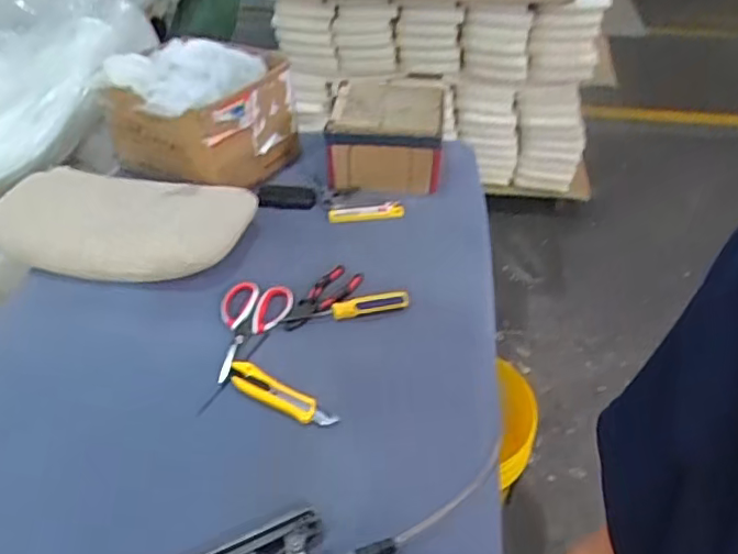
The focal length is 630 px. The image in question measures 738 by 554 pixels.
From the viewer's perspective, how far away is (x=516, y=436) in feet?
4.09

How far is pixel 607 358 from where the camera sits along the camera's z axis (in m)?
1.81

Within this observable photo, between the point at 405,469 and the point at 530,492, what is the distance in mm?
736

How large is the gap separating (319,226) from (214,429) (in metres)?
0.43

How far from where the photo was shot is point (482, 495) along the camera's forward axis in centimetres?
70.5

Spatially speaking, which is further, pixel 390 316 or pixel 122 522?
pixel 390 316

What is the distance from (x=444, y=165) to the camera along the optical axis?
110.9 cm

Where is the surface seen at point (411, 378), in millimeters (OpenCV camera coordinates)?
(61, 147, 913)

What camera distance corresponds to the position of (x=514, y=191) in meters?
2.23

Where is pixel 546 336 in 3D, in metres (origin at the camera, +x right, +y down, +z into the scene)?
(0.527, 0.178, 1.871)

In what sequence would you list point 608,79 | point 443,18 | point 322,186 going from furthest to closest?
point 608,79 → point 443,18 → point 322,186

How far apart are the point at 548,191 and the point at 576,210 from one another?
0.13 metres

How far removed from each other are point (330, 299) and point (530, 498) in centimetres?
84.4

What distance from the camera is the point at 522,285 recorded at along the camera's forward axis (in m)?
2.05

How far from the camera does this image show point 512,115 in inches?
78.69

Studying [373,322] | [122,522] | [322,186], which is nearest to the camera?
[122,522]

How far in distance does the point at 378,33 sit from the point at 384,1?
0.729ft

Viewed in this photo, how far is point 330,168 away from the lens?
3.750 ft

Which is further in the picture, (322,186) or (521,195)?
(521,195)

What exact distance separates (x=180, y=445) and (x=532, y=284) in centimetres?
149.8

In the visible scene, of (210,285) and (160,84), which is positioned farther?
(160,84)

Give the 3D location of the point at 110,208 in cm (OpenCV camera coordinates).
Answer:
(-41.8, -11.1, 101.7)

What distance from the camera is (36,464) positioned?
732 millimetres
